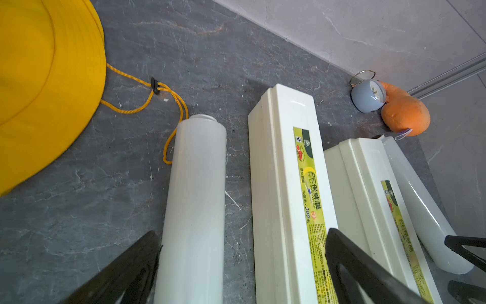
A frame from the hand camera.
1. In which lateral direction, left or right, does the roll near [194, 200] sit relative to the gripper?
Left.
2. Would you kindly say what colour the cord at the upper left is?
Yellow-orange
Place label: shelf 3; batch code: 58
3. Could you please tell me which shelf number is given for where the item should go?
The item should go on shelf 3.
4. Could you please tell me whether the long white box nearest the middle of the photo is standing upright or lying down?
Lying down
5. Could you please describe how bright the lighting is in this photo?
Fairly dim and soft
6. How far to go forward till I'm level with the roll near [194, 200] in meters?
0.071 m.
